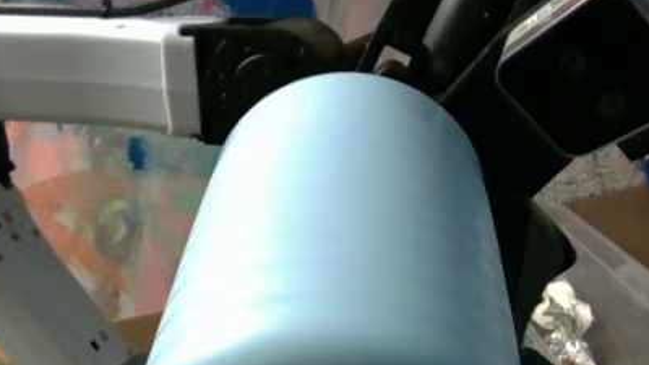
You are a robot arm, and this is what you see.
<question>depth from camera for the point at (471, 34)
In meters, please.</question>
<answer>Close to 0.225 m.</answer>
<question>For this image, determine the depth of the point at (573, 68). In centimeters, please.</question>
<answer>Its depth is about 14.4 cm.</answer>
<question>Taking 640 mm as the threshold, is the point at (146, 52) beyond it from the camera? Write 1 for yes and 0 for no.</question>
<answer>0</answer>
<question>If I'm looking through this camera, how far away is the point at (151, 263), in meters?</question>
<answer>1.011 m, roughly.</answer>
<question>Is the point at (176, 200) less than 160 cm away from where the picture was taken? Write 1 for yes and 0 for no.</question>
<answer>1</answer>
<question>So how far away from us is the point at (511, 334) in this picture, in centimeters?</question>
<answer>It's about 8.4 cm away.</answer>
